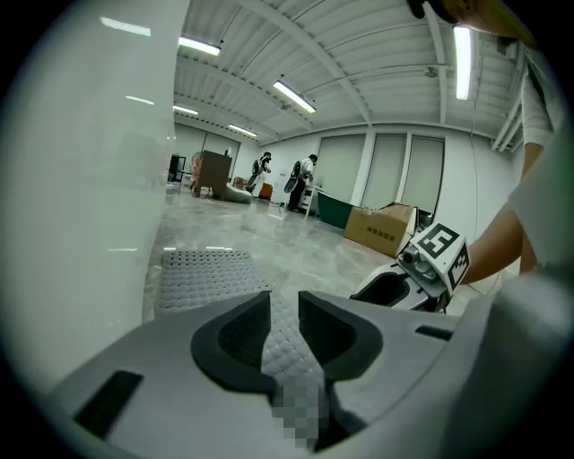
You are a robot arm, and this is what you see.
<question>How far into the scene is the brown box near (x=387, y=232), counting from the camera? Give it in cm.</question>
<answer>139.3 cm</answer>
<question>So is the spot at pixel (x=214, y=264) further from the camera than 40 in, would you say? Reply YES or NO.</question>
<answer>NO</answer>
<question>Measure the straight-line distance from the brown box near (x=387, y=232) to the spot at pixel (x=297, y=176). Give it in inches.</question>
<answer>98.2 in</answer>
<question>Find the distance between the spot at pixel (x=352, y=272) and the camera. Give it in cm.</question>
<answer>74.6 cm</answer>
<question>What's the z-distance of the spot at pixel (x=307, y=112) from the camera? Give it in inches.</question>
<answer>126.7 in</answer>
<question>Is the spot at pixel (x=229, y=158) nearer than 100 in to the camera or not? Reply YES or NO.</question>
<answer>YES</answer>
